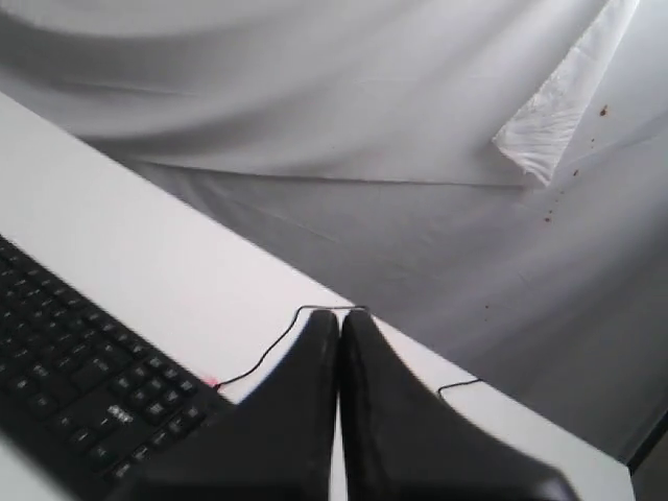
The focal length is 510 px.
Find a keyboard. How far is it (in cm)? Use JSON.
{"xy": [96, 402], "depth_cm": 42.2}
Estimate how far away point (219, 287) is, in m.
0.671
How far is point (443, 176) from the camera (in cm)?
118.7
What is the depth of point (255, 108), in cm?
124.7
